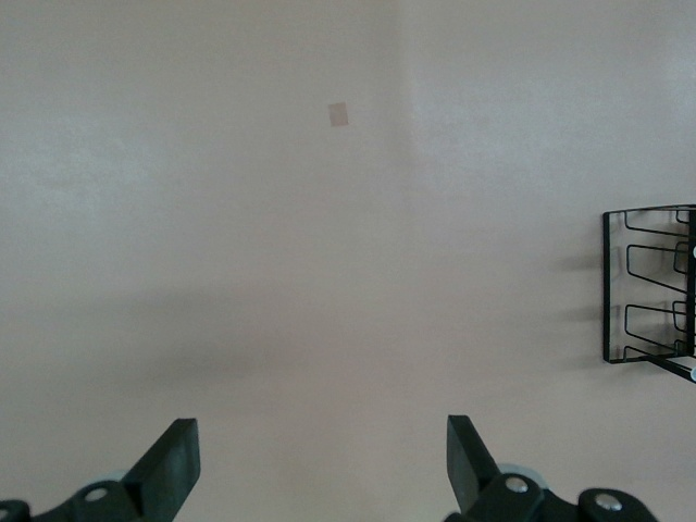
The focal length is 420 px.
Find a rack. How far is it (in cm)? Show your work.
Position in the image: (648, 321)
Edges: (649, 208), (649, 361)
Apparent size = 361 - 208 = 153 px
Actual size ≈ 22.8 cm
Depth = focal length × actual size / apparent size = 420 × 22.8 / 153 = 62.6 cm
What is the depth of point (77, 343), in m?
0.60
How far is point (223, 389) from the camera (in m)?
0.62
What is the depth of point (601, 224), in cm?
60.3
